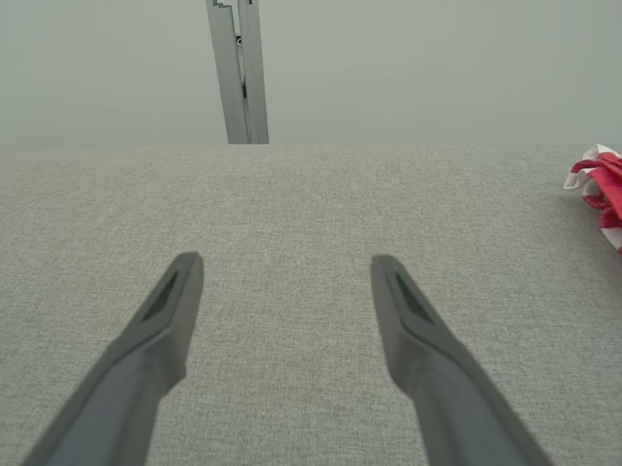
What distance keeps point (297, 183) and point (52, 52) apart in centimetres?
60.0

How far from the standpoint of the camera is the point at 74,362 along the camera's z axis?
8.30 inches

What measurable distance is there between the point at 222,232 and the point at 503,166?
0.253 meters

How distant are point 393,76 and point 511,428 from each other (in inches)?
27.08

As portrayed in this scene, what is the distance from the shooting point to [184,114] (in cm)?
73.4

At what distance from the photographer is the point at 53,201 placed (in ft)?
1.126

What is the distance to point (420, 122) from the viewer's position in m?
0.728

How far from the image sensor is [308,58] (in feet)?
2.218

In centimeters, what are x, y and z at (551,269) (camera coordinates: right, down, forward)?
(14.3, 2.2, 26.6)

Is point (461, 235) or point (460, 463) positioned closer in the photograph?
point (460, 463)

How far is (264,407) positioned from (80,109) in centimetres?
74.0

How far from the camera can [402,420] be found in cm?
18.8

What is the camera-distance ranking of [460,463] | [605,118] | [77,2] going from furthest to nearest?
[605,118], [77,2], [460,463]

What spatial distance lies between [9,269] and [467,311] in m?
0.291

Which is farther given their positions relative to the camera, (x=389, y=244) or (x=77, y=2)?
(x=77, y=2)

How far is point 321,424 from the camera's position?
187 millimetres

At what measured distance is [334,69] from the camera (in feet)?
2.243

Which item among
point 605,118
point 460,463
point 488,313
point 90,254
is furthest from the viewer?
point 605,118

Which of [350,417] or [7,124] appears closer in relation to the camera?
[350,417]

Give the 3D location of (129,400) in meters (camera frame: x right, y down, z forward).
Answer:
(-0.029, 0.027, 0.066)

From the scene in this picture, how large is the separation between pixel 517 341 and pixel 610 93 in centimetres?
65.4

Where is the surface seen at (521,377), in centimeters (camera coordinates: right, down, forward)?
(9.7, 6.7, 20.5)

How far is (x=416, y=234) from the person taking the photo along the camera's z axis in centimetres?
29.2
